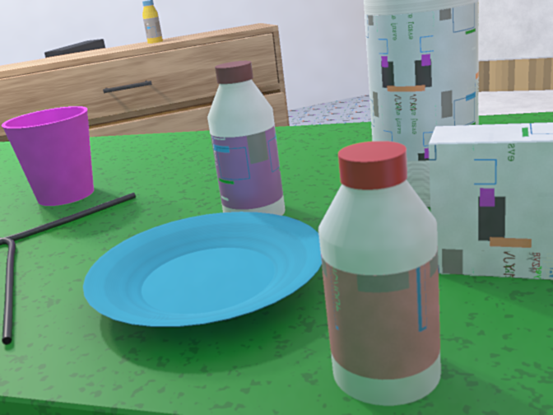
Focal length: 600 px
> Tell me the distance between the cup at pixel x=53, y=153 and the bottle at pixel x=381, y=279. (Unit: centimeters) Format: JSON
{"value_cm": 43.5}
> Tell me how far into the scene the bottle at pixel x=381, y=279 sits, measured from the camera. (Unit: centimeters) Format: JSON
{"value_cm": 26.5}
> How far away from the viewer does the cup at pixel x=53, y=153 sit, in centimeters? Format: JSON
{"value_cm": 59.7}
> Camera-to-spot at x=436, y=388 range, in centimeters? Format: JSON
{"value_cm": 29.8}
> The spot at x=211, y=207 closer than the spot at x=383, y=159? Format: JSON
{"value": false}
